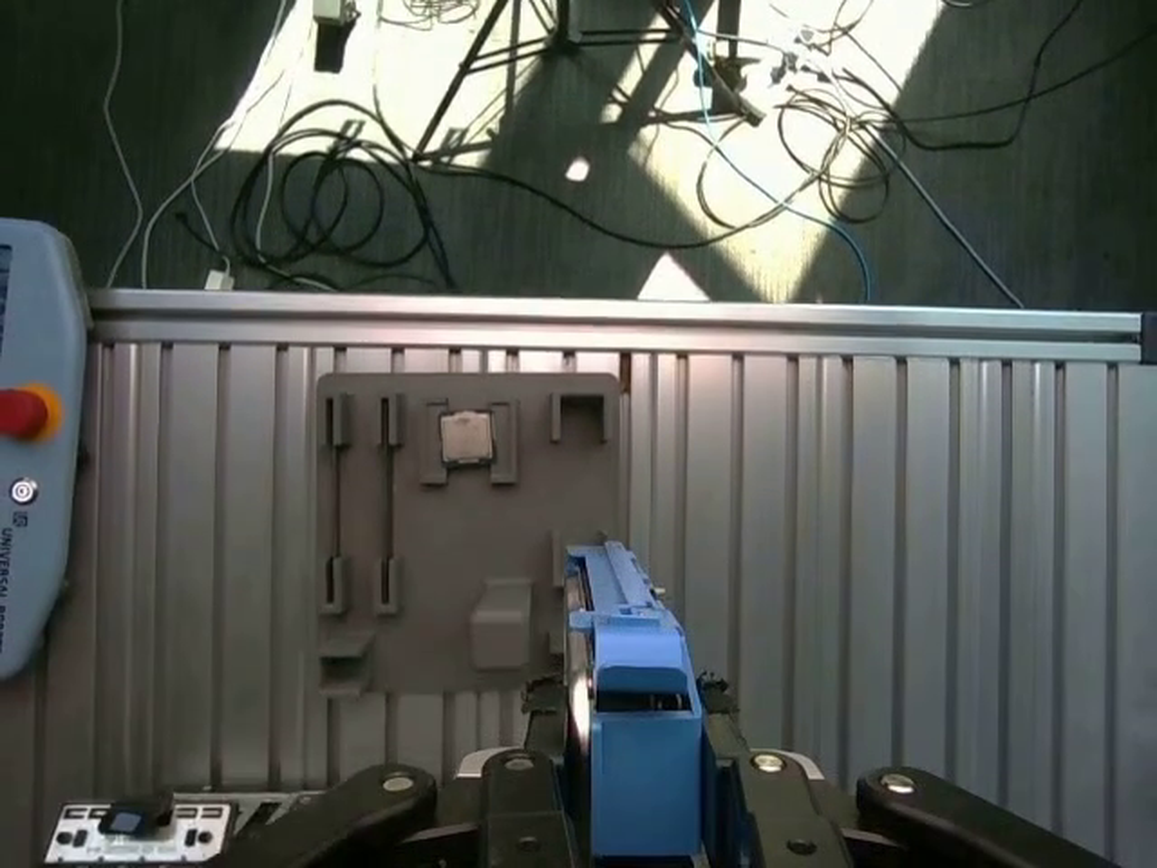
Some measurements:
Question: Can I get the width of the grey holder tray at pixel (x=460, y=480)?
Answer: ~203 mm

